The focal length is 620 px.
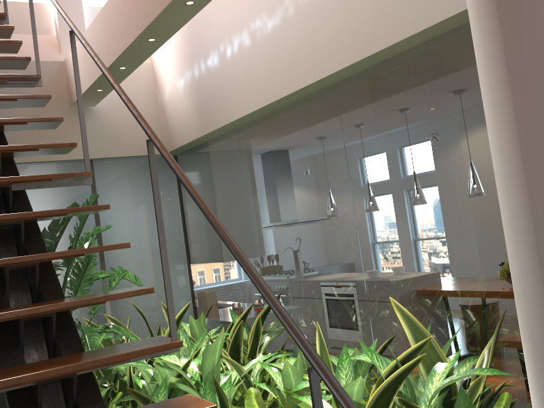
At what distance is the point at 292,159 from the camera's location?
393 centimetres

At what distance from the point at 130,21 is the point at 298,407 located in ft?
7.74

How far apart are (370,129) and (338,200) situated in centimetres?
49

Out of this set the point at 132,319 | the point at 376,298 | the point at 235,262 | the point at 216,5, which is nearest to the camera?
the point at 376,298

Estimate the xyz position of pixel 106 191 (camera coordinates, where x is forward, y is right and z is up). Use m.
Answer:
(5.16, -1.40, 0.10)

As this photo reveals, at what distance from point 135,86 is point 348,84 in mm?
2513

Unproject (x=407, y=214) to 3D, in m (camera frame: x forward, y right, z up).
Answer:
(3.11, 0.67, -0.05)

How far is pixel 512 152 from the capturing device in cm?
143

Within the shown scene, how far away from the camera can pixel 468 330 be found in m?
2.85

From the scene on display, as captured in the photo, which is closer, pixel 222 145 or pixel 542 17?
pixel 542 17

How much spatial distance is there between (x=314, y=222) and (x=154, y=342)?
76.7 inches

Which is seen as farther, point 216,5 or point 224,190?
point 224,190

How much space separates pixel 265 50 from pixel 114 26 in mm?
981

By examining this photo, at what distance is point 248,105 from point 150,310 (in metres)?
2.16

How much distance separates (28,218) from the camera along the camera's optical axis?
91.4 inches

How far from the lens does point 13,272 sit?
2.28 metres

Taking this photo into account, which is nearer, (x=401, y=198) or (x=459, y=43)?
(x=459, y=43)

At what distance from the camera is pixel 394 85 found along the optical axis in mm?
3096

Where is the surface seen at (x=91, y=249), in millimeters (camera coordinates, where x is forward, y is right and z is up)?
(2221, -656, -165)

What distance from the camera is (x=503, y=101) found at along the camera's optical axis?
4.73ft

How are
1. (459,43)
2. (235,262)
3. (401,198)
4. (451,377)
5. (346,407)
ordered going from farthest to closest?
(235,262), (401,198), (459,43), (451,377), (346,407)

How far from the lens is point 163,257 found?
204 centimetres

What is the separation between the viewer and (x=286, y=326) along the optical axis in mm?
1411
